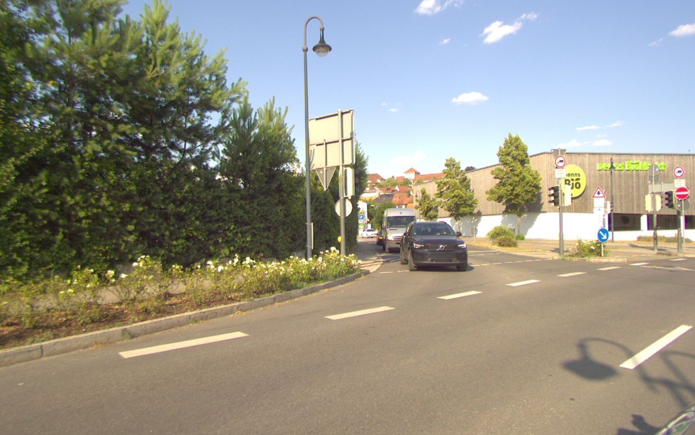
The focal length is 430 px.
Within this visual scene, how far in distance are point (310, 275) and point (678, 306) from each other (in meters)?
7.12

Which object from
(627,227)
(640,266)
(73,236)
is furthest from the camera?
(627,227)

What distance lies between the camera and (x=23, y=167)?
7743mm

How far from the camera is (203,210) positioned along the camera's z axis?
11.0m

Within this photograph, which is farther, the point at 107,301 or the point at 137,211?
the point at 137,211

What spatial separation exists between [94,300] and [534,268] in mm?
13064

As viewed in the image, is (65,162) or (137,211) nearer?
(65,162)

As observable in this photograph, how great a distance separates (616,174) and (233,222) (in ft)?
143

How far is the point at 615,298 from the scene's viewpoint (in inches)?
356

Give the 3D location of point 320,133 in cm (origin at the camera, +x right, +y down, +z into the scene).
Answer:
(-98, -291, 1551)

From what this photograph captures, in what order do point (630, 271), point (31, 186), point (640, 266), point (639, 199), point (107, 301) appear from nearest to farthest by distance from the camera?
point (107, 301) → point (31, 186) → point (630, 271) → point (640, 266) → point (639, 199)

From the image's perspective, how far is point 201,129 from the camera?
35.3 feet

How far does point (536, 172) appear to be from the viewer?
39696 millimetres

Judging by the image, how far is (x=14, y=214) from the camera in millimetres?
7350

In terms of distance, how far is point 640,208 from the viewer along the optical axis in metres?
44.4

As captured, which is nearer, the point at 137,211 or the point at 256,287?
the point at 256,287

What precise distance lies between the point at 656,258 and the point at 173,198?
19.9m

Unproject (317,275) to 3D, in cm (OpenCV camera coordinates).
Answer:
(-72, 130, 1005)

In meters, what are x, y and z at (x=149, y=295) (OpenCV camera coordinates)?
(-3.23, 1.22, 6.84)

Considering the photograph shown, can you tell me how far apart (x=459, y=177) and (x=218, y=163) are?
45133 mm

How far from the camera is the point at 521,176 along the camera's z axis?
41221 mm

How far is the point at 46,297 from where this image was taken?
5125mm

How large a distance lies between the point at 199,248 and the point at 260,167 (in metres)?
3.15
